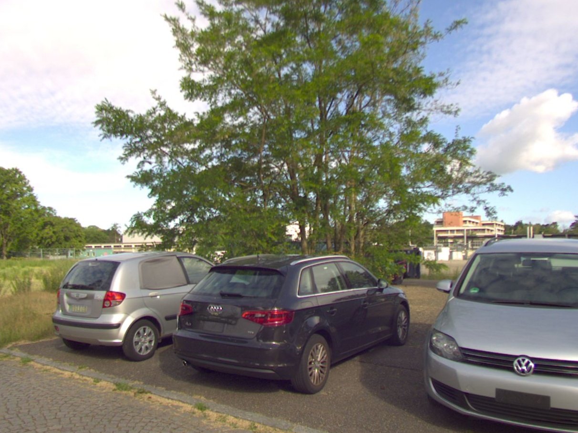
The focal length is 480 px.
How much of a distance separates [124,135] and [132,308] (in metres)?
5.38

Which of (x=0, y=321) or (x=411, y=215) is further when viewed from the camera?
(x=411, y=215)

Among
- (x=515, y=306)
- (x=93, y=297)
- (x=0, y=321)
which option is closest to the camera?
(x=515, y=306)

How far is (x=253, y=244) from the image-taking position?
11.6 meters

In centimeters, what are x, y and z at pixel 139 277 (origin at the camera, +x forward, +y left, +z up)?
(655, 212, -84)

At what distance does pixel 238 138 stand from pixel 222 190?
62.2 inches

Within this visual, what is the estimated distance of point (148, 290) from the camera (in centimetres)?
654

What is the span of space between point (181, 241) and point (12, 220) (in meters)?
49.3

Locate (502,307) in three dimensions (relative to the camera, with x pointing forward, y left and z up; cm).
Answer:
(433, -185, -78)

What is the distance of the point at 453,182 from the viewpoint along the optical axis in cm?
1558

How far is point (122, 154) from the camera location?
10691 mm

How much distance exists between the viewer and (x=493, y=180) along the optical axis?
50.8ft

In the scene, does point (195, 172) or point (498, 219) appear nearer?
point (195, 172)

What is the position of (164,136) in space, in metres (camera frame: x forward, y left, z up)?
(11.42, 3.04, 1.88)

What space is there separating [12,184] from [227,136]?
52.8 m

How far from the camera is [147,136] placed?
11.4 m

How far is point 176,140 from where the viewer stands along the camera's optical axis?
1157 centimetres

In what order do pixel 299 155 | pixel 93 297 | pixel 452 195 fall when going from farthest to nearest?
pixel 452 195, pixel 299 155, pixel 93 297

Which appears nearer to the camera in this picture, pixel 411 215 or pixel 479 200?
pixel 411 215

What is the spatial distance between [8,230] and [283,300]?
5552cm

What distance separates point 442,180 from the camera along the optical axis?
15443 millimetres

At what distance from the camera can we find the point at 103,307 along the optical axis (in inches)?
240

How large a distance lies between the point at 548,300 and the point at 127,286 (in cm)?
487
